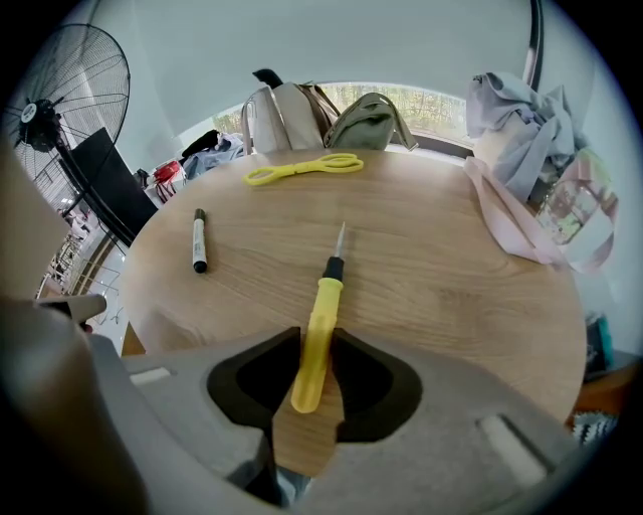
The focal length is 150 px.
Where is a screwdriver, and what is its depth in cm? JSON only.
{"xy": [320, 302], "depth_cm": 11.3}
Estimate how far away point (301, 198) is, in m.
0.216
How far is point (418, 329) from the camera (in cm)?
9.6
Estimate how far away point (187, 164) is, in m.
0.543
